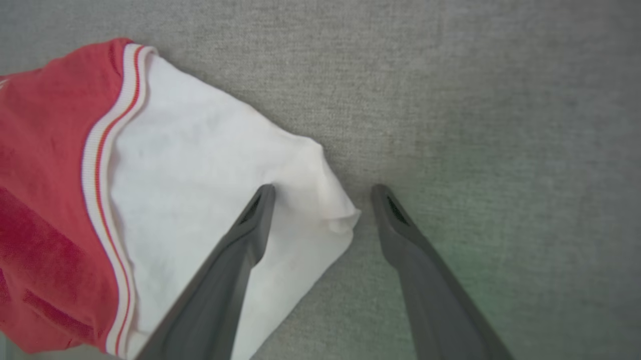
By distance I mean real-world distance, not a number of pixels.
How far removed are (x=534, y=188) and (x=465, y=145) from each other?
27mm

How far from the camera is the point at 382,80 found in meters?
0.09

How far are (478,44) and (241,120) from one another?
0.10 m

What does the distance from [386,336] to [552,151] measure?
9.3 centimetres

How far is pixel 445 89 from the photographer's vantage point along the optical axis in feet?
0.29

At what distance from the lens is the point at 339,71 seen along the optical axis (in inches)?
3.83

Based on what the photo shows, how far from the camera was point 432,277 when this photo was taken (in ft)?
0.23

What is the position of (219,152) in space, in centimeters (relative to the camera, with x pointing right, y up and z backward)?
(-4.3, 1.1, -10.5)

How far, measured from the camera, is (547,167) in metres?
0.08

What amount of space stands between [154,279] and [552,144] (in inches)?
6.92

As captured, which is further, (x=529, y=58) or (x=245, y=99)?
(x=245, y=99)

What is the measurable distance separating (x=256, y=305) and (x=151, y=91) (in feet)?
0.36

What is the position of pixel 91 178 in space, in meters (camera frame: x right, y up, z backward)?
(-0.106, -0.001, -0.110)

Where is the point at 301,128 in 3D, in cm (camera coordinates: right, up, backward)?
(-0.8, 2.0, -10.2)

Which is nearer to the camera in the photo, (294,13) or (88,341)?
(294,13)

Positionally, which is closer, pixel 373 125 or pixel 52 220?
pixel 373 125

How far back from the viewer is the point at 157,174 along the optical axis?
11.1 cm

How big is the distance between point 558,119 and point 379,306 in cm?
9.4

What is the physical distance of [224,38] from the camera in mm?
111

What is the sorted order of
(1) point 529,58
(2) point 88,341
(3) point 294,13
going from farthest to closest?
(2) point 88,341 > (3) point 294,13 > (1) point 529,58

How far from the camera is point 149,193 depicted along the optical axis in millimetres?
112

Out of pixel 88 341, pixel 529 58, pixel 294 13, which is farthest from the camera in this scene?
pixel 88 341

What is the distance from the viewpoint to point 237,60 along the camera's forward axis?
0.11 meters
